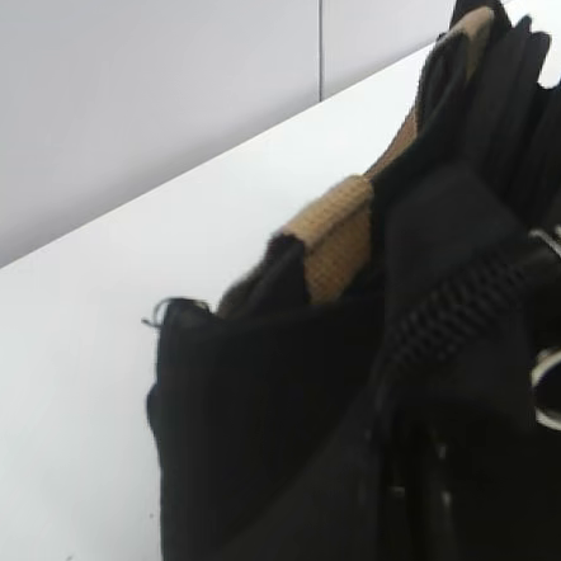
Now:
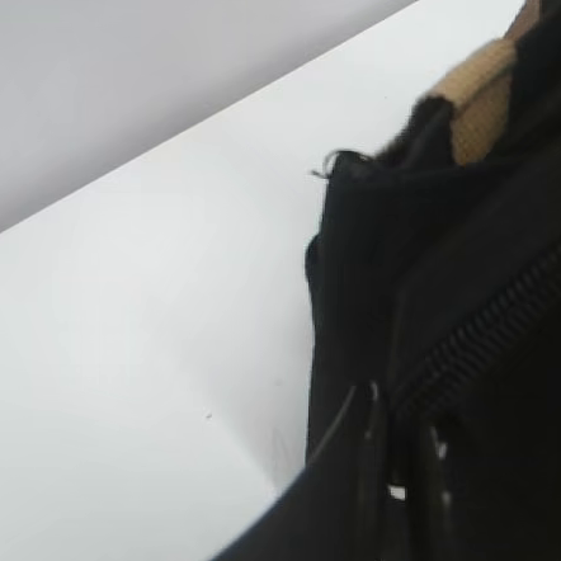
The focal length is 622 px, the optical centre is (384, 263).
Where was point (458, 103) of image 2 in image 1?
[310, 241]
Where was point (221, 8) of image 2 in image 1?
[113, 112]
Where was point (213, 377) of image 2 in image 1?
[78, 511]
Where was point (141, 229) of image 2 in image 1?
[9, 341]
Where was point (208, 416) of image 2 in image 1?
[69, 559]
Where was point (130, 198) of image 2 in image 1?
[0, 308]
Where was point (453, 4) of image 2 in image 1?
[352, 112]
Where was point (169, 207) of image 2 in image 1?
[44, 317]
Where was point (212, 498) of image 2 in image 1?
out of view
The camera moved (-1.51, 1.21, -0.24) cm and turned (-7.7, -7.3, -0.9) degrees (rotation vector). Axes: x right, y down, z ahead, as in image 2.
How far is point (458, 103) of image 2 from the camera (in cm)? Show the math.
In image 1: (310, 241)
Lens distortion: small
With the camera's turn undone = (310, 241) rotated by (7.7, 7.3, 0.9) degrees = (390, 156)
Disparity in x = 390 - 458 = -68 px
Pixels from centre = 390 - 384 = 6 px
Depth = (focal length * move right - pixels from centre * move ahead) / disparity = (622 * (-1.51) - 6 * (-0.24)) / (-68) = (-939.22 - (-1.44)) / (-68) = -937.78 / (-68) = 13.8 cm
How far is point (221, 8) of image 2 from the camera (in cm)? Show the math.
In image 1: (113, 112)
Lens distortion: small
With the camera's turn undone = (113, 112) rotated by (7.7, 7.3, 0.9) degrees = (197, 26)
Disparity in x = 197 - 221 = -24 px
Pixels from centre = 197 - 384 = -187 px
Depth = (focal length * move right - pixels from centre * move ahead) / disparity = (622 * (-1.51) - (-187) * (-0.24)) / (-24) = (-939.22 - 44.88) / (-24) = -984.1 / (-24) = 41.0 cm
